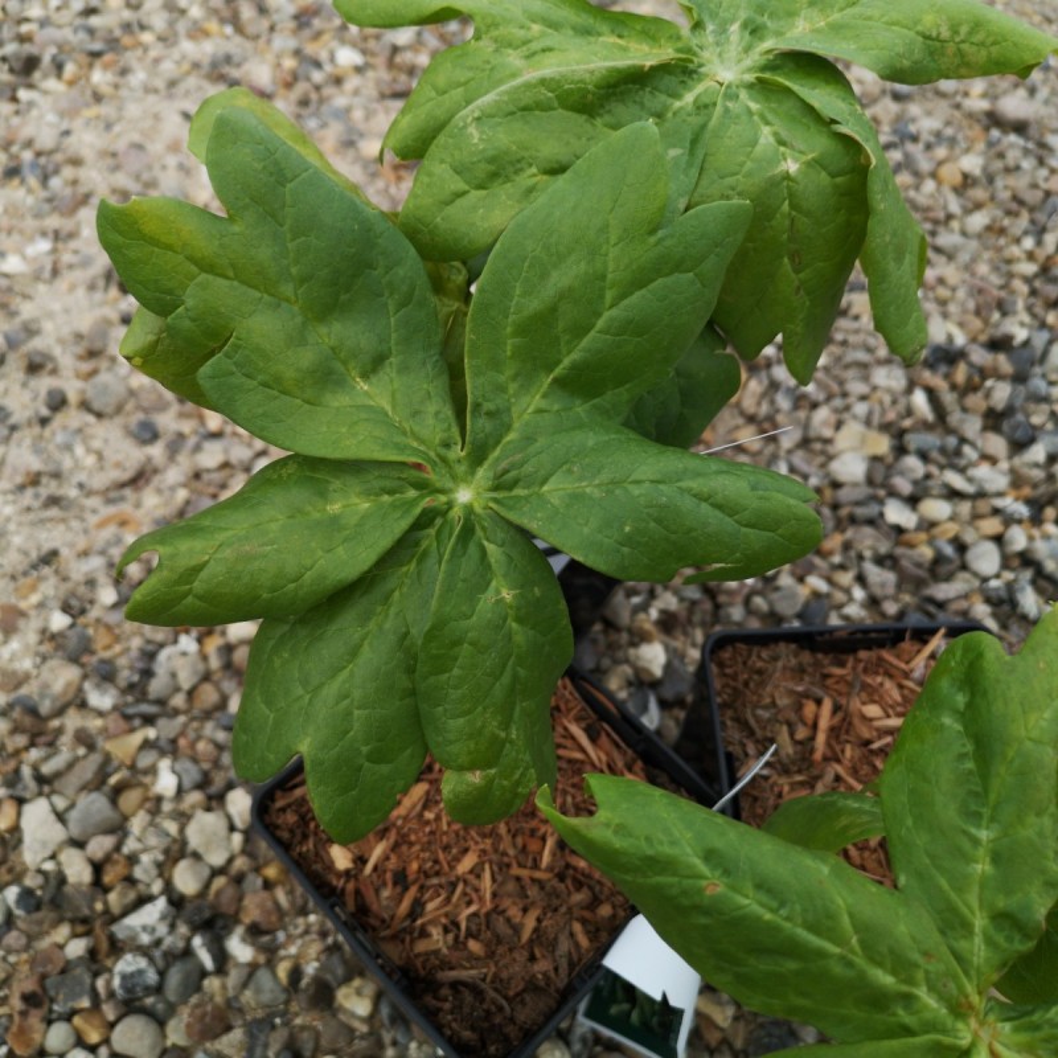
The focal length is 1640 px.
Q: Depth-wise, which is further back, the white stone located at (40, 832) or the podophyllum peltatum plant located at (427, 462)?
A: the white stone
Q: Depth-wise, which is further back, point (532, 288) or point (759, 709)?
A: point (759, 709)
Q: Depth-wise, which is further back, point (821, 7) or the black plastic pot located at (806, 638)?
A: the black plastic pot located at (806, 638)
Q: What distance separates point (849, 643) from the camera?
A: 56 centimetres
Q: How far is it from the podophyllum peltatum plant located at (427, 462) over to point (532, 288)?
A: 5 centimetres
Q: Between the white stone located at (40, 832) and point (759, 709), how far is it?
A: 26 centimetres
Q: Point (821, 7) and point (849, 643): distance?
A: 23 centimetres
